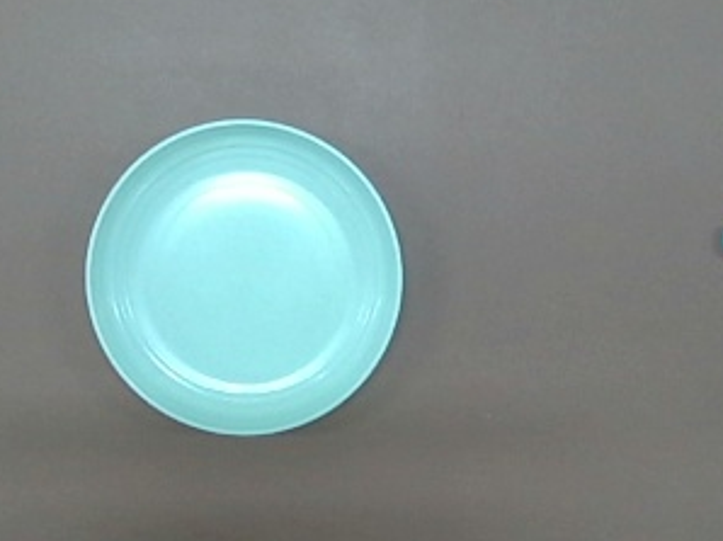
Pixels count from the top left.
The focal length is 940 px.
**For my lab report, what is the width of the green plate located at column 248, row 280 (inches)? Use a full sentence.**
For the green plate located at column 248, row 280, the width is 7.8 in.

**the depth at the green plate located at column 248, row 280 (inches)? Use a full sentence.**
The picture puts the green plate located at column 248, row 280 at a depth of 24.0 in.

